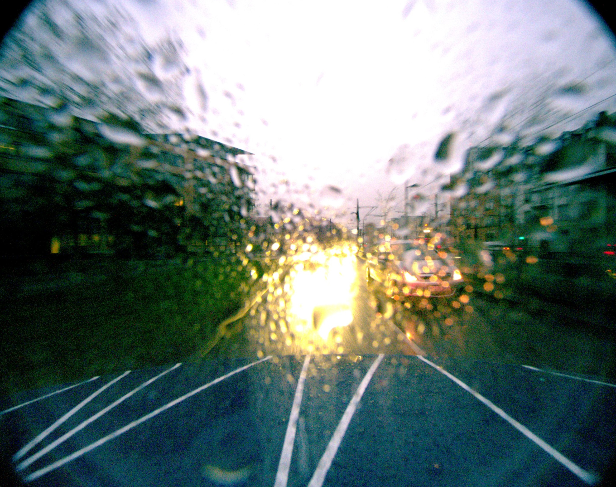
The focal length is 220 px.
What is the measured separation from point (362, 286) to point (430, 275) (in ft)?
9.03

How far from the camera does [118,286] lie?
6.66 metres

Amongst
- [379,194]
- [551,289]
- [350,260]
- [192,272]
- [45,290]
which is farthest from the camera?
[350,260]

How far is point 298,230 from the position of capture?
43.7 meters

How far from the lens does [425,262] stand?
5797 mm

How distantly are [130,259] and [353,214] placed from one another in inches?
1057

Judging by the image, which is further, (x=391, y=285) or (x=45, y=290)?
(x=45, y=290)

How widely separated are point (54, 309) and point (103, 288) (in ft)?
8.95

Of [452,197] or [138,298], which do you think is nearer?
[138,298]

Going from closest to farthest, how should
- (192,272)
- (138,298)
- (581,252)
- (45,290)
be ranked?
(581,252)
(138,298)
(45,290)
(192,272)

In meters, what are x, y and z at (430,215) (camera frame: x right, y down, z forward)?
(16.39, -4.18, 29.30)

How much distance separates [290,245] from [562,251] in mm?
60817

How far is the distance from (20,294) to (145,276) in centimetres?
389

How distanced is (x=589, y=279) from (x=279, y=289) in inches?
302

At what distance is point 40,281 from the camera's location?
8.77 metres

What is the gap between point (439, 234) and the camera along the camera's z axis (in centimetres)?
2946

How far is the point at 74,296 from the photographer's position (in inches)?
242

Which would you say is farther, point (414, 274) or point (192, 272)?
point (192, 272)

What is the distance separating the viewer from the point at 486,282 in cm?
653

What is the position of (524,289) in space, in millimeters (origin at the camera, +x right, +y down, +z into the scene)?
(5284, 1061, 5312)

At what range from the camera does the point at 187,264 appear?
54.3 ft

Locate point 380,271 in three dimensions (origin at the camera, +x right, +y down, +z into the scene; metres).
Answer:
(2.15, 0.79, 6.54)

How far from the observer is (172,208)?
25247 mm
